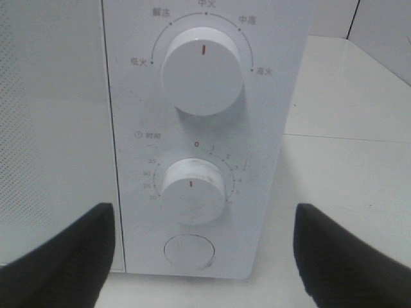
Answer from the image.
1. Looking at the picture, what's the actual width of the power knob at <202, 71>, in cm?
3.5 centimetres
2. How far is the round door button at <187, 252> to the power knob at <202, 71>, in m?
0.141 metres
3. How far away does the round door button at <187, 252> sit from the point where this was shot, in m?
0.229 metres
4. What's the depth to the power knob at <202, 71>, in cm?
13.9 centimetres
